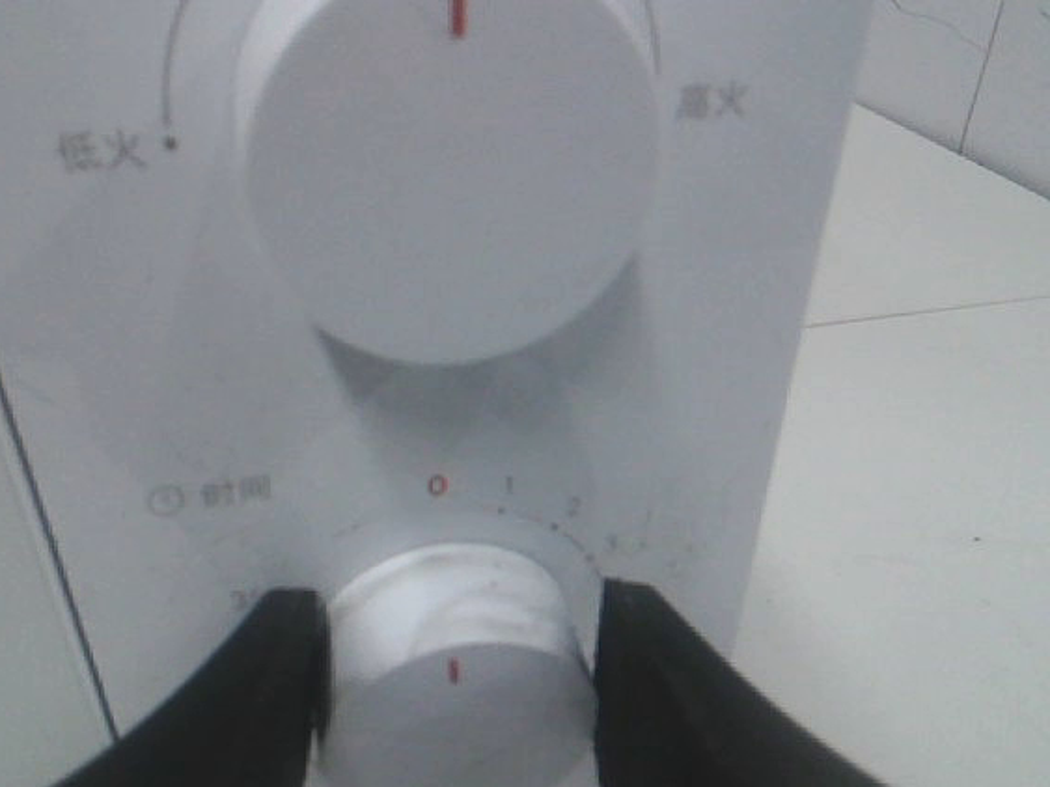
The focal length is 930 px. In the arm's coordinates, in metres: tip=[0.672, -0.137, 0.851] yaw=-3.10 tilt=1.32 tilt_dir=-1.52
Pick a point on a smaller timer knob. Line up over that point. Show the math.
Smaller timer knob: pixel (454, 718)
Going straight down, the gripper lands at: (455, 652)
Gap right in the image ≈ 0.000 m
Gap up in the image ≈ -0.007 m
Image right, in the arm's axes = (cos(yaw), sin(yaw)) = (cos(-3.10), sin(-3.10)) = (-0.999, -0.042)
Image up, in the arm's axes = (-sin(yaw), cos(yaw)) = (0.042, -0.999)
Move = gap right · image right + gap up · image up = 0.000 · (-0.999, -0.042) + (-0.007) · (0.042, -0.999) = (0.000, 0.007) m
New position = tip + move = (0.672, -0.137) + (0.000, 0.007) = (0.672, -0.130) m
Distance to move = √(0.000² + 0.007²) = 0.007 m
Lined up already (within 0.02 m)? 0.007 < 0.02, so yes
